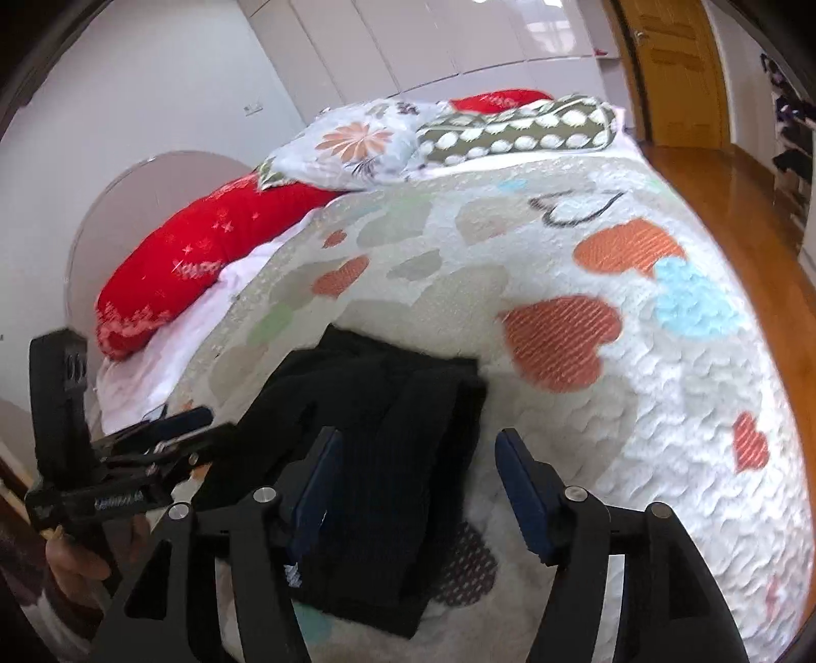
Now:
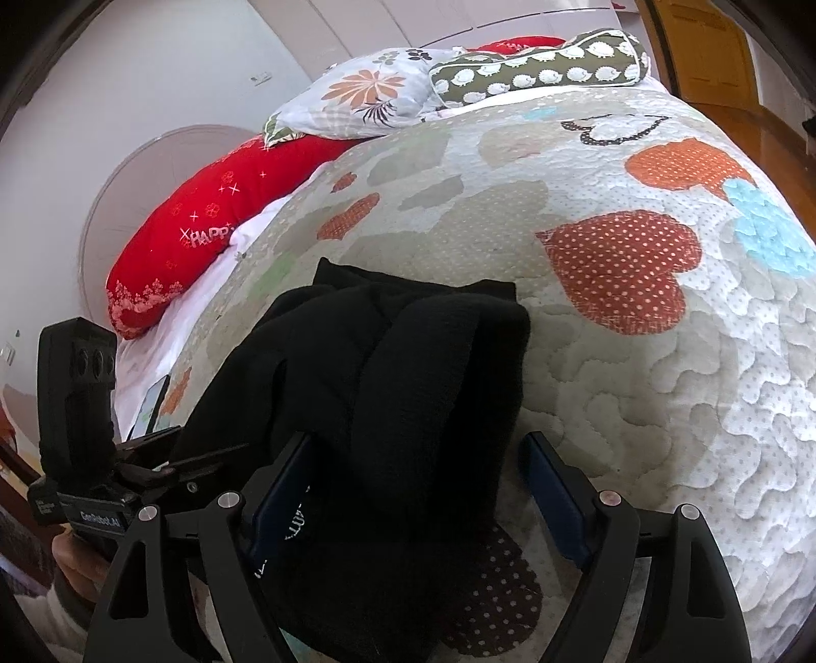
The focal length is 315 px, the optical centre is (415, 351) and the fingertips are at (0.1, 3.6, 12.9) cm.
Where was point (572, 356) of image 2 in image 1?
[515, 406]
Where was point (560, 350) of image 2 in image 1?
[507, 403]
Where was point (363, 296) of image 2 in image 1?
[374, 367]
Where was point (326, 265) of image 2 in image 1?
[332, 331]
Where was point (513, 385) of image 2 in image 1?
[473, 427]
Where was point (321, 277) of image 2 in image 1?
[327, 341]
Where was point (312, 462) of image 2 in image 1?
[340, 461]
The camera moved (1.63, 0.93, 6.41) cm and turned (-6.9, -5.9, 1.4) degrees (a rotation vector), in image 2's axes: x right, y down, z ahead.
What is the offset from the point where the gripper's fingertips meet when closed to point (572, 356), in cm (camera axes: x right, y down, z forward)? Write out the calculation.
Match in image 1: (515, 406)
Lens distortion: too large to triangulate
Depth ~ 12.1 cm
Right of the camera ~ 6.6 cm
Down from the camera ~ 0.2 cm
From the fingertips = (right, down, depth) - fingertips = (6.6, 0.2, 12.1) - (0.1, 3.6, 12.9) = (6.5, -3.4, -0.8) cm
Would closing now pinch that exact spot? no
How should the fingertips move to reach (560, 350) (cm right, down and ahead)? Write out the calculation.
Match in image 1: (507, 403)
Lens distortion: too large to triangulate
Depth ~ 12.5 cm
Right of the camera ~ 6.2 cm
Down from the camera ~ -0.1 cm
From the fingertips = (right, down, depth) - fingertips = (6.2, -0.1, 12.5) - (0.1, 3.6, 12.9) = (6.1, -3.7, -0.4) cm
Would closing now pinch that exact spot? no
